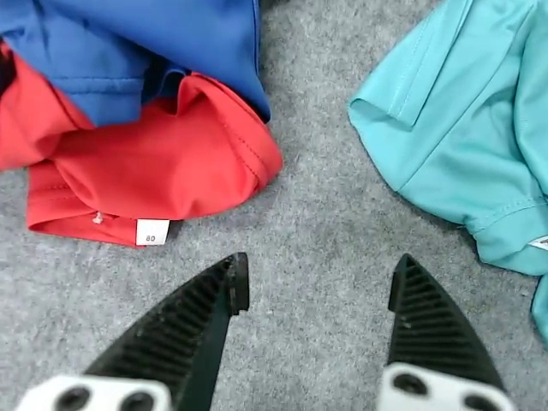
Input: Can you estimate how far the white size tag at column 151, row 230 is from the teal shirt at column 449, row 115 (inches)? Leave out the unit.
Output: 7
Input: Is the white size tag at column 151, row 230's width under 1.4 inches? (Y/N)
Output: Y
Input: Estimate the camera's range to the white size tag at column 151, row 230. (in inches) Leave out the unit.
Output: 8
